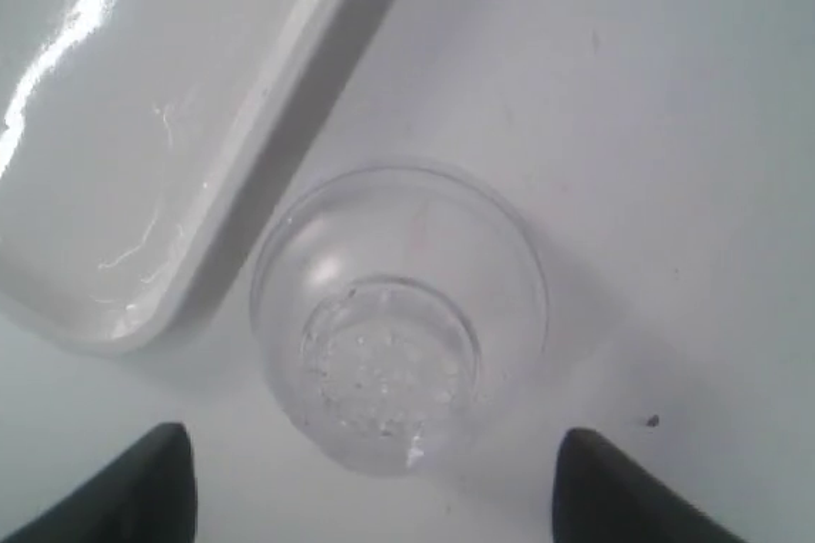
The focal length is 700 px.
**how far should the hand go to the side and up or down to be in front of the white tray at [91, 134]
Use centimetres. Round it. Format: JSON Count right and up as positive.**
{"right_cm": -8, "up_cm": 5}

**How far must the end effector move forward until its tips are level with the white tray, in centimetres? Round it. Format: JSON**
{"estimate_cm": 12}

